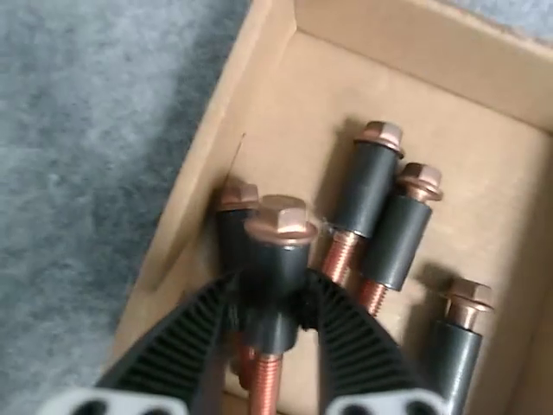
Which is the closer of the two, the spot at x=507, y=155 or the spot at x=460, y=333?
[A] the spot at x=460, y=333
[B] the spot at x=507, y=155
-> A
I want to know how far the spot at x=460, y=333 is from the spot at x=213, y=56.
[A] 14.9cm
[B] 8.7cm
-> A
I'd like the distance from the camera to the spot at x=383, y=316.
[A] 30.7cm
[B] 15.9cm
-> B
